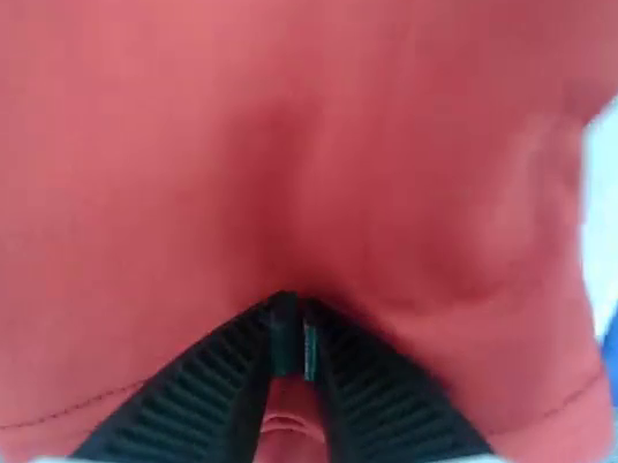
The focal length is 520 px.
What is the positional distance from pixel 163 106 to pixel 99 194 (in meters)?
0.027

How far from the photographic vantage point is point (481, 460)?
7.8 centimetres

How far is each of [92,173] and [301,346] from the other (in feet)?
0.213

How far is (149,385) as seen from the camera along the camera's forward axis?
0.097 metres

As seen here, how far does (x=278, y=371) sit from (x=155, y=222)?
48mm

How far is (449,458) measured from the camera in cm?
8.0

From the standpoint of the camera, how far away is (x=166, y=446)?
0.277 feet

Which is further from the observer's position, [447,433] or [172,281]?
[172,281]

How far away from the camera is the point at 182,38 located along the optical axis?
0.390 feet

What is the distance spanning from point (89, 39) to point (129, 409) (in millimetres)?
81

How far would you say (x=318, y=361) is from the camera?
0.111 meters

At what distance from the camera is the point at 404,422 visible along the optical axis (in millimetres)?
89

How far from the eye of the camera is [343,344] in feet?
0.360

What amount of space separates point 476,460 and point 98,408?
0.345 feet

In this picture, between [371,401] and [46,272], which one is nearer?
[371,401]

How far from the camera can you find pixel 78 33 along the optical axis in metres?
0.119

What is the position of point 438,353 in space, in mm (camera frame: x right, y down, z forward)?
(29, 27, 115)

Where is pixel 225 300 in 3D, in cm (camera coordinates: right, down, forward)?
(-2.2, 1.8, 13.9)

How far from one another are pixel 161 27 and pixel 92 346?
8.3 cm

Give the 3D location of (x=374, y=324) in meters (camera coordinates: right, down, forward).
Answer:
(0.016, 0.022, 0.123)

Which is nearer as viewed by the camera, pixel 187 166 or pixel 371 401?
pixel 371 401
